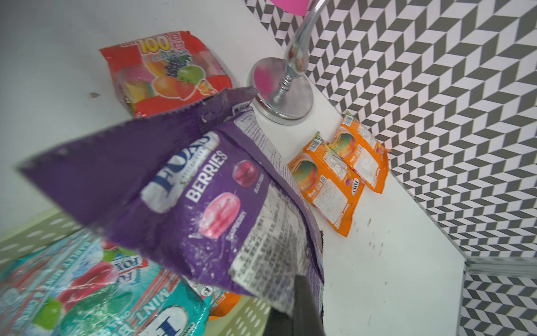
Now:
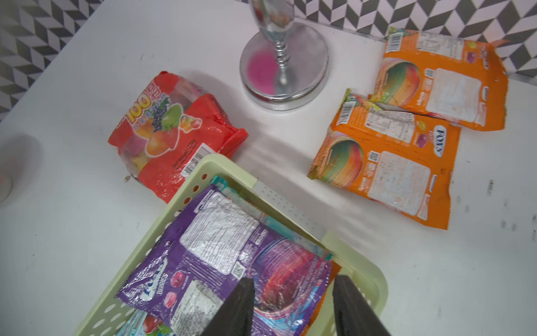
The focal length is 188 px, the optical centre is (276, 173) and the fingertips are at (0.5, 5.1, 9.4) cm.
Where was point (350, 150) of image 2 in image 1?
[311, 169]
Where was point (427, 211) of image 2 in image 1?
[339, 224]
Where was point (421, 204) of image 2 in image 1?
[338, 218]
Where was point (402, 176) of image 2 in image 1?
[334, 197]
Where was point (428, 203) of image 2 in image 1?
[341, 219]
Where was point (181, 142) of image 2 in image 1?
[193, 99]
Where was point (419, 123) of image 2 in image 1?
[348, 171]
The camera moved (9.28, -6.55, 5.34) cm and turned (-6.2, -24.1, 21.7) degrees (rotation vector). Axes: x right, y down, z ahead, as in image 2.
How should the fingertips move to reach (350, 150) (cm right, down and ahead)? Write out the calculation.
Match in image 1: (311, 169)
Lens distortion: small
Corrected for the turn = (311, 169) rotated by (6.2, 24.1, -21.7) degrees = (395, 114)
Disparity in x = 395 - 350 = 45 px
Pixels from centre = 395 - 276 = 119 px
Depth = (focal length * move right - pixels from centre * move ahead) / disparity = (188 * 9.28 - 119 * 5.34) / 45 = (1744.64 - 635.46) / 45 = 1109.18 / 45 = 24.6 cm
Right of the camera ≈ 9.8 cm
Down from the camera ≈ -2.7 cm
Offset = (right, down, depth) - fingertips = (9.8, -2.7, 24.6) - (0.5, 5.1, 9.4) = (9.3, -7.8, 15.2) cm
Is that point where the fingertips would close? no
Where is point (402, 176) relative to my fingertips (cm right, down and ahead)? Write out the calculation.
Match in image 1: (334, 197)
Lens distortion: small
Corrected for the turn = (334, 197) rotated by (6.2, 24.1, -21.7) degrees = (441, 133)
Disparity in y = 133 - 176 = -43 px
Pixels from centre = 133 - 173 = -40 px
Depth = (focal length * move down - pixels from centre * move ahead) / disparity = (188 * (-6.55) - (-40) * 5.34) / (-43) = (-1231.4 - (-213.6)) / (-43) = -1017.8 / (-43) = 23.7 cm
Right of the camera = (x - centre x) * depth / focal length = (402 - 276) * 23.7 / 188 = 15.9 cm
Down from the camera = (y - centre y) * depth / focal length = (176 - 173) * 23.7 / 188 = 0.4 cm
Offset = (right, down, depth) - fingertips = (15.9, 0.4, 23.7) - (0.5, 5.1, 9.4) = (15.4, -4.7, 14.3) cm
Is that point where the fingertips would close? no
